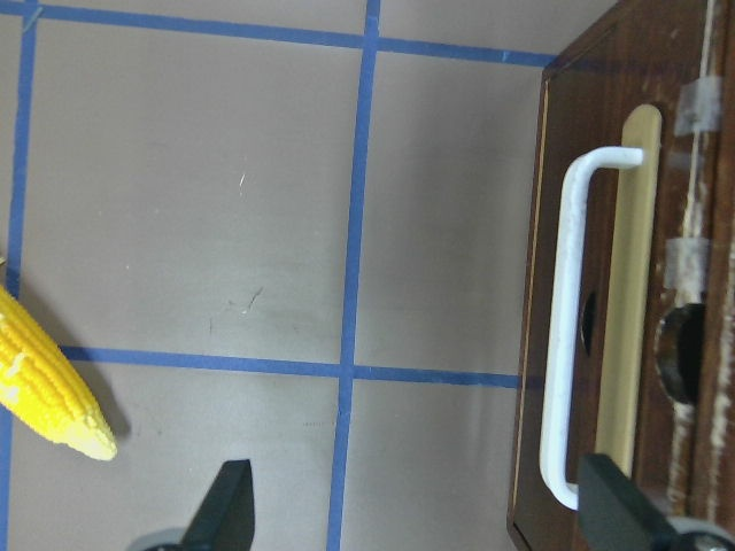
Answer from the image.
fingertip approach distance the white handle: 9.1 cm
required vertical fingertip shift to the white handle, wrist frame: up by 10.2 cm
the white handle left or right of hand: right
